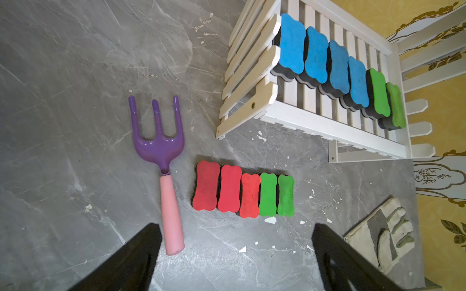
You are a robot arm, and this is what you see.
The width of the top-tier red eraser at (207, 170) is 3.5 centimetres.
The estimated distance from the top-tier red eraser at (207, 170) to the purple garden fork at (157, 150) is 8.1 centimetres.
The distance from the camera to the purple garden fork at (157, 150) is 24.8 centimetres.
